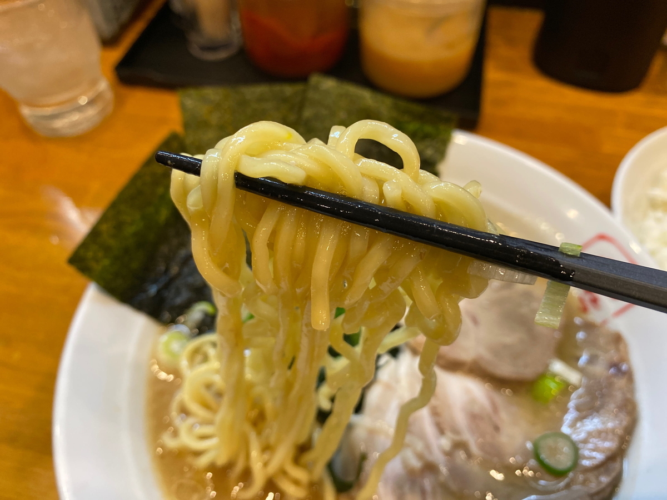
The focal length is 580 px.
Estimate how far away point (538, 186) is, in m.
0.26
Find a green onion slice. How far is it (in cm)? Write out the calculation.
Pixel: (556, 453)
Opposite edges: (537, 438), (575, 466)
Span in the image = sqrt((575 - 537)**2 + (466 - 438)**2) = 47 px
True span ~ 1.8 cm
Distance from the camera = focal length * true span / span in the image = 580 * 1.8 / 47 = 22.2 cm
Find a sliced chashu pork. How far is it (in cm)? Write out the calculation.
Pixel: (499, 335)
Opposite edges: (417, 351), (557, 331)
Span in the image = sqrt((557 - 417)**2 + (351 - 331)**2) = 141 px
True span ~ 6.0 cm
Distance from the camera = focal length * true span / span in the image = 580 * 6.0 / 141 = 24.7 cm
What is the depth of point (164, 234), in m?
0.26
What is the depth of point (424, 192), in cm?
14.8
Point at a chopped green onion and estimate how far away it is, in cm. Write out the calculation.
Pixel: (499, 273)
Opposite edges: (467, 266), (534, 280)
Span in the image = sqrt((534 - 467)**2 + (280 - 266)**2) = 68 px
True span ~ 1.8 cm
Distance from the camera = focal length * true span / span in the image = 580 * 1.8 / 68 = 15.4 cm
